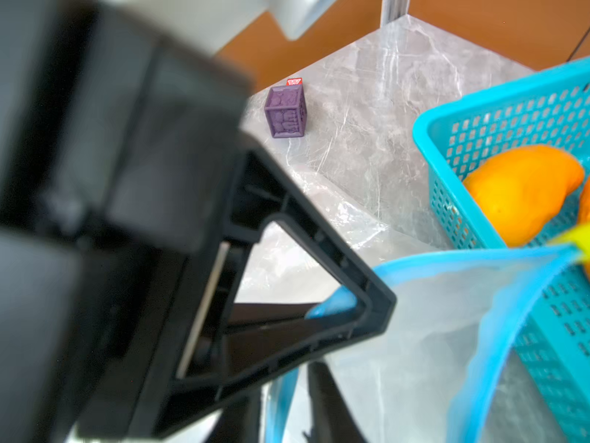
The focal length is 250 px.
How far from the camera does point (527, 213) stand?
225mm

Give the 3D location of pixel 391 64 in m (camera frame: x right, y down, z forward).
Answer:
(0.178, -0.272, 0.464)

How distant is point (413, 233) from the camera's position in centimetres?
30.2

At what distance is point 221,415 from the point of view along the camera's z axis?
0.208 ft

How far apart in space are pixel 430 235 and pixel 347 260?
26.5 cm

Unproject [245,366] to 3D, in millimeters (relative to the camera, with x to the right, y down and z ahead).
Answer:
(-13, 35, 65)

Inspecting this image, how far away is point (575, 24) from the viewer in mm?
353

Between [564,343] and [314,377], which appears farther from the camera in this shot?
[564,343]

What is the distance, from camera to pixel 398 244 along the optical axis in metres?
0.299

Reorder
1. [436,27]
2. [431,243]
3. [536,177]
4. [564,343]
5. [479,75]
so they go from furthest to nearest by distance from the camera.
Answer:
[436,27], [479,75], [431,243], [536,177], [564,343]

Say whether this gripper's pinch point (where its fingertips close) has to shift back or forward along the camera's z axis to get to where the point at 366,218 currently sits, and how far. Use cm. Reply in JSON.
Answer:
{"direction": "forward", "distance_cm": 22.5}

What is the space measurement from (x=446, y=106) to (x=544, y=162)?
104mm

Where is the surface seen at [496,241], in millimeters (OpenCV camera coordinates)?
(139, 13, 177)

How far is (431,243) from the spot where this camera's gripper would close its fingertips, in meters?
0.255

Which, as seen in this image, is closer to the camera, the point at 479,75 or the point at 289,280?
the point at 289,280

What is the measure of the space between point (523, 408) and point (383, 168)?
26.2 cm

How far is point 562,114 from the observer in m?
0.271

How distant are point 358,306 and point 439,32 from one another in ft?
1.979

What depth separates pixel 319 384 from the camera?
0.075 meters

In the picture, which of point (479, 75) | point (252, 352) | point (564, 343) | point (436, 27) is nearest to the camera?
point (252, 352)

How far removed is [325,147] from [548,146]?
25.1cm

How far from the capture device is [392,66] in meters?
0.461

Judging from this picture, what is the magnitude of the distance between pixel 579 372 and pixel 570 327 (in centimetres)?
13.4

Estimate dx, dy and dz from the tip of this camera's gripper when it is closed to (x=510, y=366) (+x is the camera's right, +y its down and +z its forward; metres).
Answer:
(0.192, 0.070, 0.132)

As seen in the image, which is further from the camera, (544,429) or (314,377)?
(544,429)

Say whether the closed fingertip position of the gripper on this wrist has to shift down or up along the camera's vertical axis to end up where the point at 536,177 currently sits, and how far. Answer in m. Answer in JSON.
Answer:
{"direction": "up", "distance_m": 0.087}

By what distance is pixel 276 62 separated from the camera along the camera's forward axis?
0.522m
